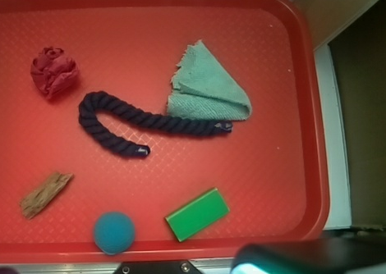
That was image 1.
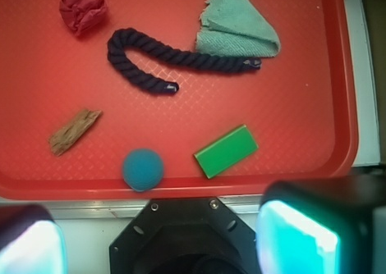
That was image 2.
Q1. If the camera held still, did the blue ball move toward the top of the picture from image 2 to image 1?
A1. No.

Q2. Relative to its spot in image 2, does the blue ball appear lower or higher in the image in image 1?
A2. Lower.

